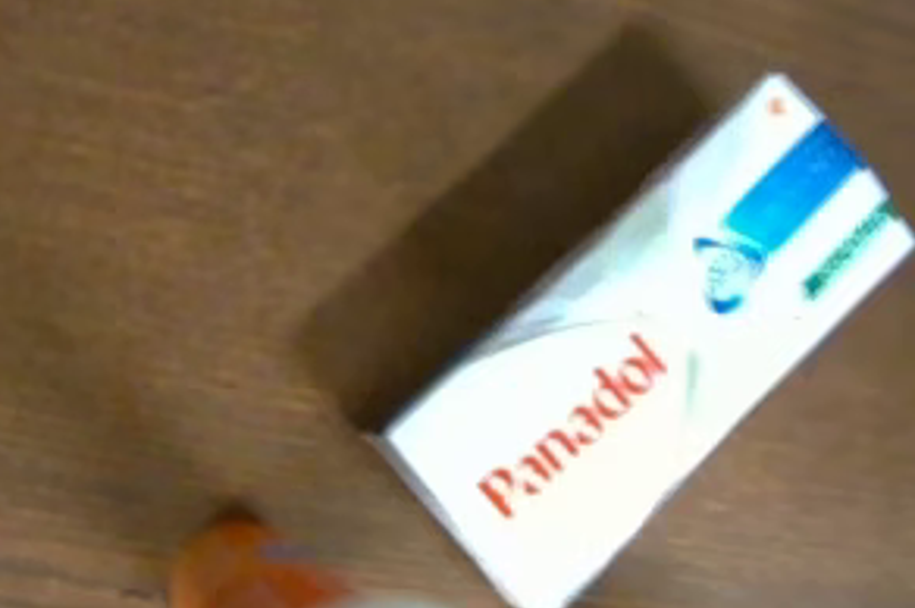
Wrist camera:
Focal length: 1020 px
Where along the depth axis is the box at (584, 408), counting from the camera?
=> about 207 millimetres
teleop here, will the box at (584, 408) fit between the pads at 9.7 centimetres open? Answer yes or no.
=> yes
